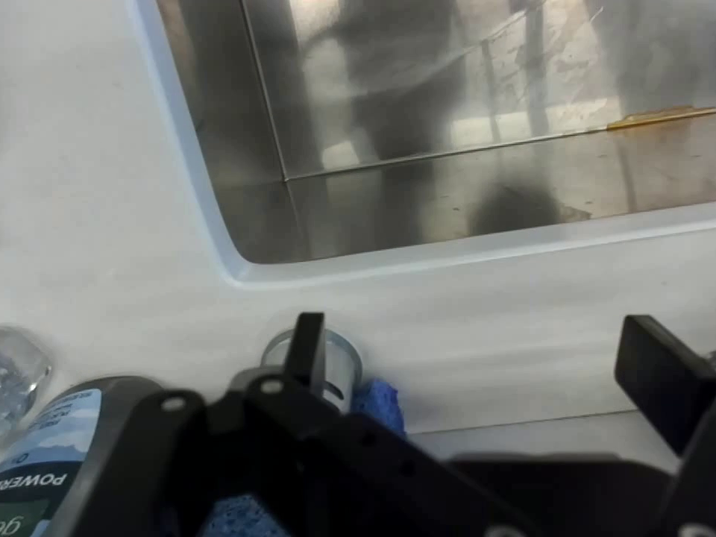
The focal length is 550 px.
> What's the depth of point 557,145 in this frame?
0.362m
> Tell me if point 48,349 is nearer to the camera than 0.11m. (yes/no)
no
